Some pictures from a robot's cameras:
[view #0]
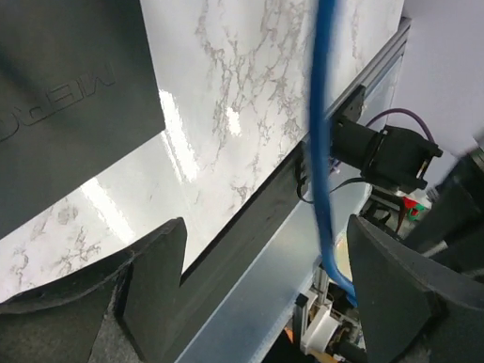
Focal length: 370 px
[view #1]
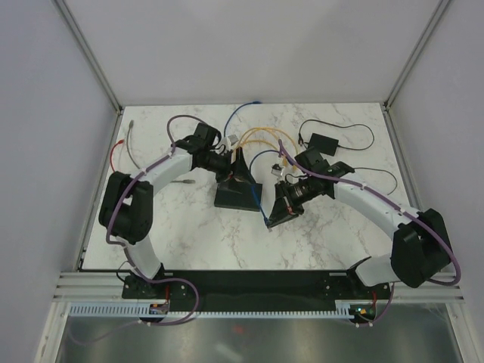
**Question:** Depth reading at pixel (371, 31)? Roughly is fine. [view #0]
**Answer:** approximately 52 centimeters

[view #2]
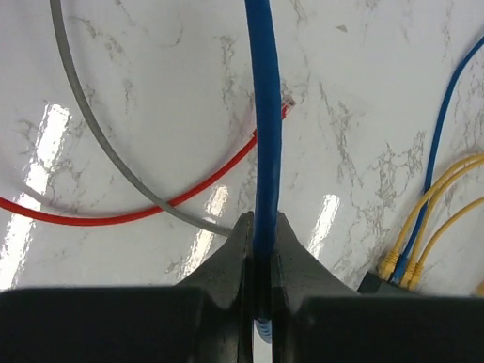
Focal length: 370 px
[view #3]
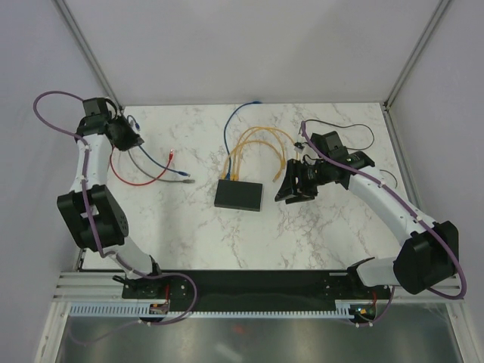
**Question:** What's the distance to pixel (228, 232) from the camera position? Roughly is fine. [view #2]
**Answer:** approximately 34 centimeters

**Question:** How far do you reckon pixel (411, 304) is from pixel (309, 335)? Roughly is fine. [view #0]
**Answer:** approximately 111 centimeters

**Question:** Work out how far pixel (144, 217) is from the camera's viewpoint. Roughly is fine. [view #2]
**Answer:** approximately 31 centimeters

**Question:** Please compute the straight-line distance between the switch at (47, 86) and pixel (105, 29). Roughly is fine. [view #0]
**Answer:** approximately 4 centimeters

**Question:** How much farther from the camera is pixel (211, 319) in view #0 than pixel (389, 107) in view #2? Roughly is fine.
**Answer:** 12 centimeters

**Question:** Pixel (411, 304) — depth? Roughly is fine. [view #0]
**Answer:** approximately 8 centimeters

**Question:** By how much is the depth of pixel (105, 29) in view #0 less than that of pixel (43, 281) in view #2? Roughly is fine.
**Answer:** 13 centimeters

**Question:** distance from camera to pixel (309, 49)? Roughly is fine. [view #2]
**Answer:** approximately 32 centimeters

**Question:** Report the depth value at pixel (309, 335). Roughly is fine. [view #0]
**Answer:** approximately 108 centimeters

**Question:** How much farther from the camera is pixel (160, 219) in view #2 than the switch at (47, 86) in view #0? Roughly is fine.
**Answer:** 15 centimeters

